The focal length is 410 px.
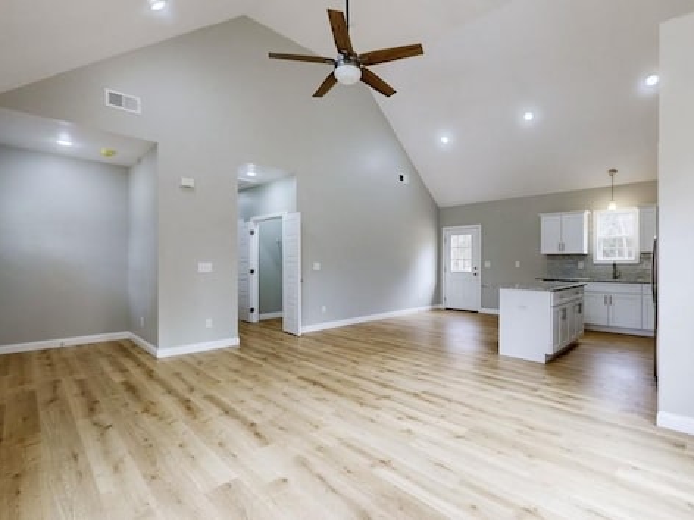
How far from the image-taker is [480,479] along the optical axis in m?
2.39

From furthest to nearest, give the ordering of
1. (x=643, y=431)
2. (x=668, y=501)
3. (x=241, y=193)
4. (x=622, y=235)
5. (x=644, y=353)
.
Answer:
(x=241, y=193)
(x=622, y=235)
(x=644, y=353)
(x=643, y=431)
(x=668, y=501)

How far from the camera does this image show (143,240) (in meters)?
5.65

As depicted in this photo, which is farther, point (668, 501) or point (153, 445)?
point (153, 445)

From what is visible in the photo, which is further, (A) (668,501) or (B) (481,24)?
(B) (481,24)

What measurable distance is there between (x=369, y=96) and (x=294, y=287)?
12.8 feet

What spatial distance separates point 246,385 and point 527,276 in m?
6.31

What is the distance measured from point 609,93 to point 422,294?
518 cm

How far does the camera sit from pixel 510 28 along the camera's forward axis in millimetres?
5286

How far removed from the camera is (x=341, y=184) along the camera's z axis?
23.8 ft

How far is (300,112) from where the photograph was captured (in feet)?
21.4

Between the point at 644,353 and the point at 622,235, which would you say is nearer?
the point at 644,353

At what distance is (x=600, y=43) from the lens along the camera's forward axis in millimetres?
4985

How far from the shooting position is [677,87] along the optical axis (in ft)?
9.35

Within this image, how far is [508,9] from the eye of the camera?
5.07 meters

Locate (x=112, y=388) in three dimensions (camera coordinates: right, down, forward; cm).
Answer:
(-224, 124, 408)

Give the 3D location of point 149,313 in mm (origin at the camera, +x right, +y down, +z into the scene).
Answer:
(-2547, 696, 5475)

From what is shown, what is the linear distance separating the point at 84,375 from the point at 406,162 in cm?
669

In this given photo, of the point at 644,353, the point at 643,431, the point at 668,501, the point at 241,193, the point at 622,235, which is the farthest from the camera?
the point at 241,193

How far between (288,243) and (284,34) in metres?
3.15

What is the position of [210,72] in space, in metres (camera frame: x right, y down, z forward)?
(-1.77, -2.46, 5.49)

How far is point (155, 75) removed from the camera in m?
5.06

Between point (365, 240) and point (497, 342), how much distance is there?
3073 mm
